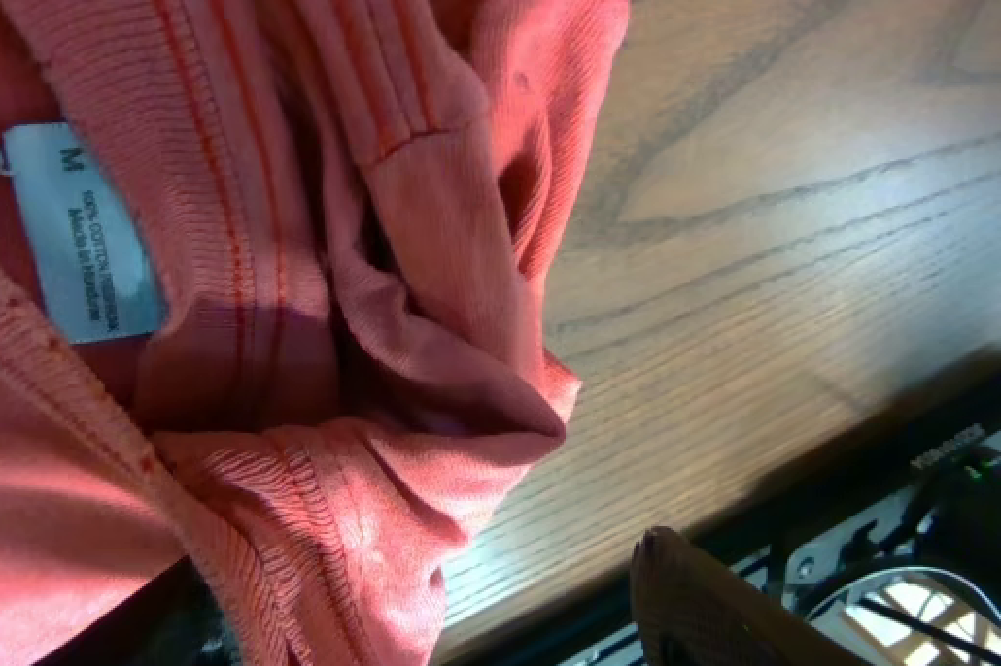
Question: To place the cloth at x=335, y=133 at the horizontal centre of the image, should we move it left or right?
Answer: Right.

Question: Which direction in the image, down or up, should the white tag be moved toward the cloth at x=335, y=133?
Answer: Up.

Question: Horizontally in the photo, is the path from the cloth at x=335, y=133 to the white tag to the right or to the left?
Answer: Left.

